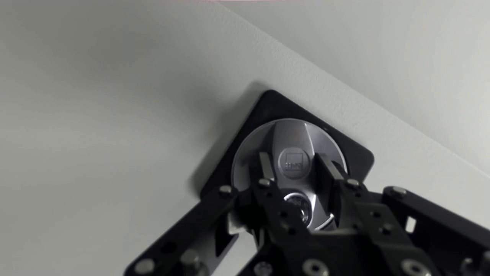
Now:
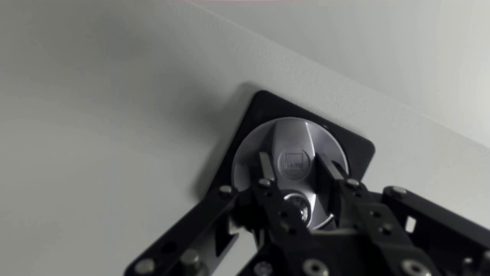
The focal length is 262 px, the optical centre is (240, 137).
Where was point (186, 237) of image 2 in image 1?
on the gripper
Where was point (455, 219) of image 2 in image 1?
on the gripper
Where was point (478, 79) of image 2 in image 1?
out of view
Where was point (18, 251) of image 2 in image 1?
out of view
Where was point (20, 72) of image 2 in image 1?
out of view
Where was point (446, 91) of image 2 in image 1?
out of view
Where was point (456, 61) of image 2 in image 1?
out of view
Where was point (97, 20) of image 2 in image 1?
out of view
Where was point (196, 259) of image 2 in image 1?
on the gripper
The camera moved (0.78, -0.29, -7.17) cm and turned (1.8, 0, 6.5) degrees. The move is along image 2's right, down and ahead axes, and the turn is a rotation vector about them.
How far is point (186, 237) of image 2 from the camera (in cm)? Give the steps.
In image 1: it moves with the camera, so can't triangulate
Depth by eye ≈ 9.0 cm
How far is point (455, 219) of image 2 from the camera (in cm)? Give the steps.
In image 1: it moves with the camera, so can't triangulate
Depth by eye ≈ 10.0 cm
